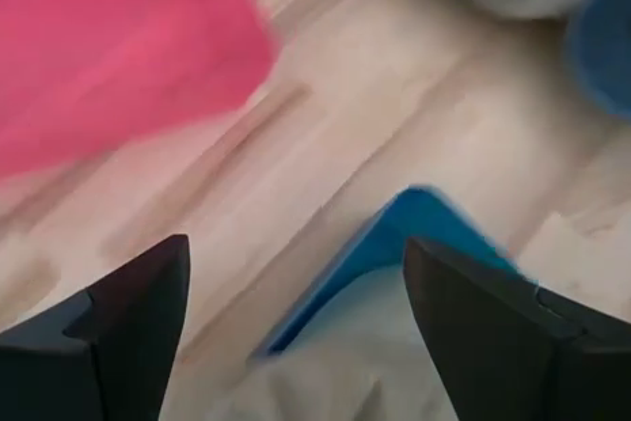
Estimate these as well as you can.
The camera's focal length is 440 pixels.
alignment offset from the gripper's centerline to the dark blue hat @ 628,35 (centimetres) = right: 29, up: 5
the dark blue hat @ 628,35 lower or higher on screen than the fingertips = higher
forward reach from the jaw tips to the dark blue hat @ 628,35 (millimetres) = 283
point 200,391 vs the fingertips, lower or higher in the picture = lower
